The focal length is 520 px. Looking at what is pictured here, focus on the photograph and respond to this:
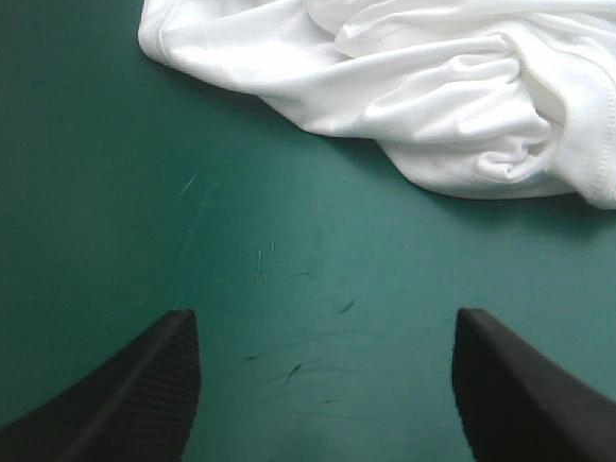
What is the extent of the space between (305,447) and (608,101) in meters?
0.178

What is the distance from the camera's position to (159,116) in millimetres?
283

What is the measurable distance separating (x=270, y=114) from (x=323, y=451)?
165mm

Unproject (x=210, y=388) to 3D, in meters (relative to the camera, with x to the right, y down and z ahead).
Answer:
(-0.038, 0.061, 0.210)

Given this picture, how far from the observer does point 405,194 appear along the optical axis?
9.54 inches

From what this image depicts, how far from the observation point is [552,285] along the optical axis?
21.5cm

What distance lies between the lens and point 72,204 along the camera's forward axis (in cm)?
26.0

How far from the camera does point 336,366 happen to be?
0.208m

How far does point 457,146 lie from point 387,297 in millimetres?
73

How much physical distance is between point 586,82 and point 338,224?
0.118 m

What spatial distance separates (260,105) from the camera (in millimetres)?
279

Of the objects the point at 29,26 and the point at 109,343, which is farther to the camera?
the point at 29,26

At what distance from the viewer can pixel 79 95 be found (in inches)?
11.70

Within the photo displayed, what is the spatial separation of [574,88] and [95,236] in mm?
220

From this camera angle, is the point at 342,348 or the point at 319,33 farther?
the point at 319,33

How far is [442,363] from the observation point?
20.4 cm

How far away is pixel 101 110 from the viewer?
28.9 centimetres

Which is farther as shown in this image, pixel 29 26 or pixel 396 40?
pixel 29 26

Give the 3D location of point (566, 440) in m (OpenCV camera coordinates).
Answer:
(0.035, 0.028, 0.072)

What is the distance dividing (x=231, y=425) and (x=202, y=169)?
12.2cm

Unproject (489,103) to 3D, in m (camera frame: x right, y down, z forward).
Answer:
(0.077, -0.054, 0.220)
